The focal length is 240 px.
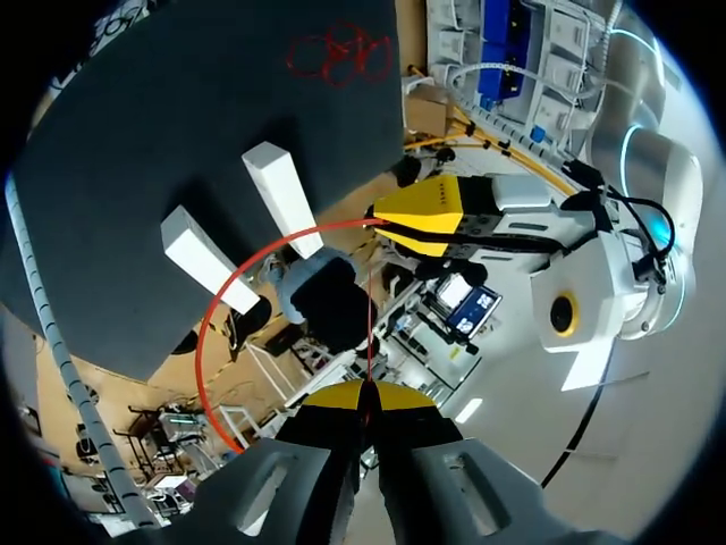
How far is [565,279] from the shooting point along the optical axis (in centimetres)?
11.4

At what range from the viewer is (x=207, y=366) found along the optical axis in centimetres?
174.7

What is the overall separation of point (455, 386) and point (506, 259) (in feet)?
20.911

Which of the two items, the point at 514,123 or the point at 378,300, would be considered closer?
the point at 514,123

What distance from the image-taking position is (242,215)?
0.483m

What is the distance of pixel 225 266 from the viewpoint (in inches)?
16.31

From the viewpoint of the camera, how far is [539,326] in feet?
0.462

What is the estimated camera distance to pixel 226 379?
209.9 centimetres

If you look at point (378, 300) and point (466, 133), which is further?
point (378, 300)

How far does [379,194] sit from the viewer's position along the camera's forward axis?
2.177 meters

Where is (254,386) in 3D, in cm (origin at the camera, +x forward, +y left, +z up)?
(265.5, 151.0, -142.9)

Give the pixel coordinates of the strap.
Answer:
(369, 325)

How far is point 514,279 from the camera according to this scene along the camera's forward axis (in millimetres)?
2980

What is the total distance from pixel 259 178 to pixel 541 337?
0.479m

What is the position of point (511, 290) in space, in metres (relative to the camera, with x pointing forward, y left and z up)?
(3.169, -2.139, -0.185)

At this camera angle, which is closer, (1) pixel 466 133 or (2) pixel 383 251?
(1) pixel 466 133

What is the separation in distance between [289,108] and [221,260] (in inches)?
13.60

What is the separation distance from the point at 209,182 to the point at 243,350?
6.979 feet
